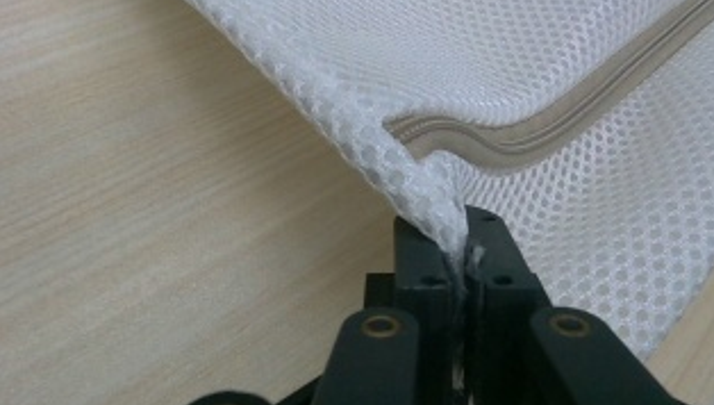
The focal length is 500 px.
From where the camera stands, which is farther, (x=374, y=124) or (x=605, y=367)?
(x=374, y=124)

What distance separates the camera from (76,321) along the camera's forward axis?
0.388 feet

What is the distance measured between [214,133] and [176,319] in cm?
5.3

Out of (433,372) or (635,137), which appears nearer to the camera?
(433,372)

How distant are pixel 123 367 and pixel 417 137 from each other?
86 mm

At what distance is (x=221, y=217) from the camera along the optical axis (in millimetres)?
136

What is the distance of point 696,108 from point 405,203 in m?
0.126

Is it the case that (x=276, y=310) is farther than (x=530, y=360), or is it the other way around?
(x=276, y=310)

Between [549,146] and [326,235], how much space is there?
7.5 cm

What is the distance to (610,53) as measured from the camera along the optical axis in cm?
16.9

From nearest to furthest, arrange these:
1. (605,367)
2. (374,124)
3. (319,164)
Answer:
(605,367), (374,124), (319,164)

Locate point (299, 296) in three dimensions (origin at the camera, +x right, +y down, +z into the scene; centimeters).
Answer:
(-1.5, 2.5, 13.1)

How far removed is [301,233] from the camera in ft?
0.454

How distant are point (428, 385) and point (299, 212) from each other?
0.073 meters

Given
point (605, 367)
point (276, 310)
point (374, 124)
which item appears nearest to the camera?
point (605, 367)

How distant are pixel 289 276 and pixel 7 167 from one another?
0.074 m

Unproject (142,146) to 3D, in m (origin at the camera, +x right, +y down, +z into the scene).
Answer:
(-0.058, -0.015, 0.140)

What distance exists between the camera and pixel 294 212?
140 mm

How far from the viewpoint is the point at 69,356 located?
0.378 ft

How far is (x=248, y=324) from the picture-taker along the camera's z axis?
12.5 centimetres

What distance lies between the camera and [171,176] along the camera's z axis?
138mm

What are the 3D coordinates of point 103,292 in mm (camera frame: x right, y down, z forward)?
(-60, 21, 122)

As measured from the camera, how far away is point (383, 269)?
138 millimetres
